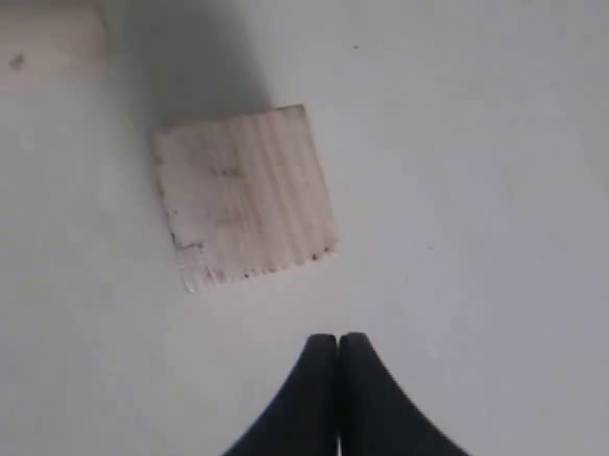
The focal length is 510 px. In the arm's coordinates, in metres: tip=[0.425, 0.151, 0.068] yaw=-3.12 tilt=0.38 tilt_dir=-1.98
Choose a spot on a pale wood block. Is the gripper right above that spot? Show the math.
Pale wood block: pixel (242, 179)
Going straight down, the gripper lands at: (297, 311)
Gap right in the picture ≈ -0.023 m
Gap up in the picture ≈ 0.048 m
Picture right, in the arm's axes = (cos(yaw), sin(yaw)) = (cos(-3.12), sin(-3.12)) = (-1.000, -0.022)
Picture up, in the arm's axes = (-sin(yaw), cos(yaw)) = (0.022, -1.000)
Move = gap right × picture right + gap up × picture up = -0.023 × (-1.000, -0.022) + 0.048 × (0.022, -1.000) = (0.024, -0.047) m
Target = tip + move = (0.425, 0.151) + (0.024, -0.047) = (0.449, 0.104) m
Length of the move = √(0.024² + (-0.047)²) = 0.053 m
Lined up (within 0.02 m)? 0.053 ≥ 0.02, so no
